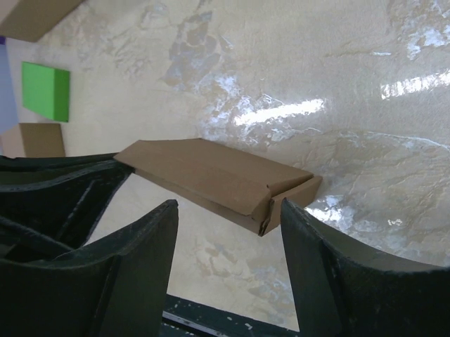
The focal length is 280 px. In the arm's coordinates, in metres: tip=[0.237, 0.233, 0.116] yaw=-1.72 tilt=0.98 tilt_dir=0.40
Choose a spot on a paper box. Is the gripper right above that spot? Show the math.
Paper box: at (29, 140)
Spot straight below the gripper: (233, 204)
Offset right in the image ≈ -0.437 m
Offset up in the image ≈ 0.044 m
Image right, in the arm's axes = (cos(yaw), sin(yaw)) = (cos(-1.72), sin(-1.72)) = (-0.149, -0.989)
Image up, in the arm's axes = (-sin(yaw), cos(yaw)) = (0.989, -0.149)
Move = offset right · image right + offset up · image up = -0.437 · (-0.149, -0.989) + 0.044 · (0.989, -0.149) = (0.109, 0.426) m
New position = tip + move = (0.237, 0.233) + (0.109, 0.426) = (0.346, 0.659) m
Distance to move = √(0.109² + 0.426²) = 0.440 m
Lined up (within 0.02 m)? 0.440 ≥ 0.02, so no
